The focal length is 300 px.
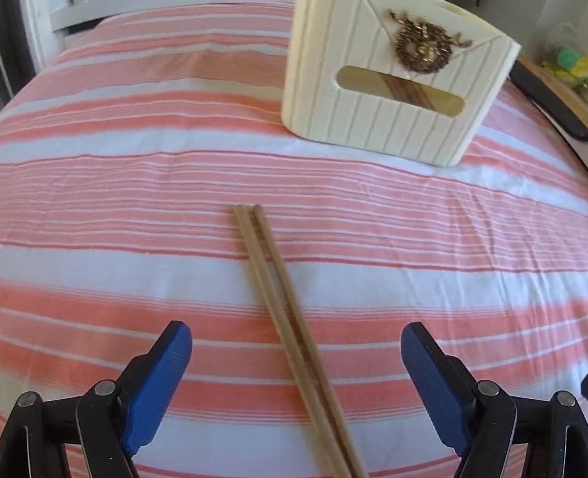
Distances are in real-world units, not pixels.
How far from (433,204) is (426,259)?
0.052m

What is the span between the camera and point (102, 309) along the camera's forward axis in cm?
12.9

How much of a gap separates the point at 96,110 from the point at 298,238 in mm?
223

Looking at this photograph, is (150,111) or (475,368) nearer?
(475,368)

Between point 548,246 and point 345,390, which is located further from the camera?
point 548,246

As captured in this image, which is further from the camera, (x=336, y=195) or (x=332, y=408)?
(x=336, y=195)

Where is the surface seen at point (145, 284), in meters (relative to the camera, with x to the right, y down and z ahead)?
(-0.075, 0.023, 0.140)

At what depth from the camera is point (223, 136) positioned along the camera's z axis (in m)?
0.210

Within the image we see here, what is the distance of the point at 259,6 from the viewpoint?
1.494 feet

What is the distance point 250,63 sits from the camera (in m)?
0.289

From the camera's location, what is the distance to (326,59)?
0.553 ft

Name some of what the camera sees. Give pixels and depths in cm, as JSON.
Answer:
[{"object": "cream ribbed utensil holder", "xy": [390, 75], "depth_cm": 17.1}]

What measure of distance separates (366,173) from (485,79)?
0.114 metres

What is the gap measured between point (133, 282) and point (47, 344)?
0.202ft

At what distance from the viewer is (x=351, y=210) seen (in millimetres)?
185

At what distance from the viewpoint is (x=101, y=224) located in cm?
15.6

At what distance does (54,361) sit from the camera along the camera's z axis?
10.8 centimetres

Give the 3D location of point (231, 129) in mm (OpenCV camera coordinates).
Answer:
(-47, -83, 216)
